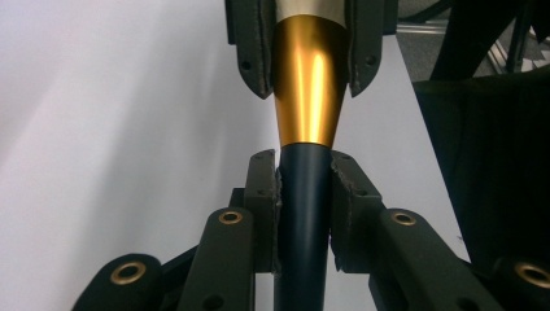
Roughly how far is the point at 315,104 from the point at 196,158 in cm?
11.8

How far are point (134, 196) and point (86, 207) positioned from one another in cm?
2.7

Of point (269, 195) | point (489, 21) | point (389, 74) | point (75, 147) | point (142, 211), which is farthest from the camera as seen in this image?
point (489, 21)

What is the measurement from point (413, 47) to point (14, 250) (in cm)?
142.9

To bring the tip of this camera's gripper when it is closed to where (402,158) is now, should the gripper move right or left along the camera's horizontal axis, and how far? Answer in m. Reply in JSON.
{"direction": "right", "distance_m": 0.074}

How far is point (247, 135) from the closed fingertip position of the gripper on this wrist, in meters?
0.085

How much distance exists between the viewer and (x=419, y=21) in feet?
4.280

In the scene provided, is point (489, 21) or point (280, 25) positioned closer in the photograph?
point (280, 25)

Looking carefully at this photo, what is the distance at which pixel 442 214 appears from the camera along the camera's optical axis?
16.6cm

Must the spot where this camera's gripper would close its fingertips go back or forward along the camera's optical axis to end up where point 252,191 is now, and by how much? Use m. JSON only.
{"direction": "back", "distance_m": 0.036}

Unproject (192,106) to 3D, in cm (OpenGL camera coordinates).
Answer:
(-5.8, 3.5, -20.1)

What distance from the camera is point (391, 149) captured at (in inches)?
7.39

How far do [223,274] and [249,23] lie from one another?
0.227ft

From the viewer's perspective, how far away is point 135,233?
15.6 cm

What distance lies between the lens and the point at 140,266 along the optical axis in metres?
0.057

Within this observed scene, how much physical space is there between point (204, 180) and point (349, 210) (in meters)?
0.118

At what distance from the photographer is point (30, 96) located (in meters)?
0.203

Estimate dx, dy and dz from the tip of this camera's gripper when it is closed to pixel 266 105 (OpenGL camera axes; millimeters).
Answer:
(-16, 42, -91)

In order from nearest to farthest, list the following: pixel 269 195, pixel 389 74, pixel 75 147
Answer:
pixel 269 195
pixel 75 147
pixel 389 74

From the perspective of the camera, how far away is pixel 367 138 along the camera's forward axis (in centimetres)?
19.2

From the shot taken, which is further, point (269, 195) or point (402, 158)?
point (402, 158)

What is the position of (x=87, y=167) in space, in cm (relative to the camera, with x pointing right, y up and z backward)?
(-11.7, -0.8, -17.5)

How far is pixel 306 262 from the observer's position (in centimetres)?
7.9

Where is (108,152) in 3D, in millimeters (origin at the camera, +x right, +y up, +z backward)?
(-107, 2, -181)

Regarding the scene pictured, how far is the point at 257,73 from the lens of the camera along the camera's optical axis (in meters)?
0.090

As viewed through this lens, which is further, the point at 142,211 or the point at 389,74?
the point at 389,74

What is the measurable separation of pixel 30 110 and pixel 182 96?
0.347 ft
